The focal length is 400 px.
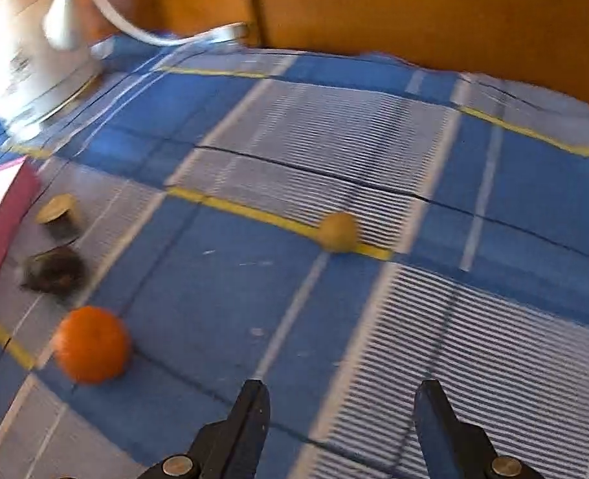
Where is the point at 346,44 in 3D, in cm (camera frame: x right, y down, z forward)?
(5.0, -21.2, 39.1)

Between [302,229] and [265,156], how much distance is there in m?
0.078

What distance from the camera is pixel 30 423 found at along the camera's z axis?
0.597ft

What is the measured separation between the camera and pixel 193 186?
0.921 ft

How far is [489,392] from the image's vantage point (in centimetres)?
16.1

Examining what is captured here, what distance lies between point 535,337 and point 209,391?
0.170 m

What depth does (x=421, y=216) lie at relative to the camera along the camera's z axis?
0.760ft

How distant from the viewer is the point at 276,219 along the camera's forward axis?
0.249 m

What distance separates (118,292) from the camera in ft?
0.764

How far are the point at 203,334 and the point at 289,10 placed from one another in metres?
0.359

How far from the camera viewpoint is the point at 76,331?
17.8 cm

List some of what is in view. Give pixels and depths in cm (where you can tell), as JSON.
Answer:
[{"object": "white ceramic kettle", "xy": [25, 57]}, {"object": "small stump", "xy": [59, 215], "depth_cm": 25.5}, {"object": "dark fruit", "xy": [52, 270], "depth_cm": 21.1}, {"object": "small yellow fruit", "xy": [338, 232], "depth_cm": 21.5}]

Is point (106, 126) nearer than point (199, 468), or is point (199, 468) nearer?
point (199, 468)

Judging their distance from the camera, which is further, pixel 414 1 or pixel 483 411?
pixel 414 1

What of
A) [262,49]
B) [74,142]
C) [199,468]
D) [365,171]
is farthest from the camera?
[262,49]

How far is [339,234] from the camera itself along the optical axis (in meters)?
0.215

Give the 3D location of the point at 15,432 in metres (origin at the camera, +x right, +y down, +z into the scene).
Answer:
(-0.177, 0.109, 0.178)

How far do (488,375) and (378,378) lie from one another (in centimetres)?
5.5
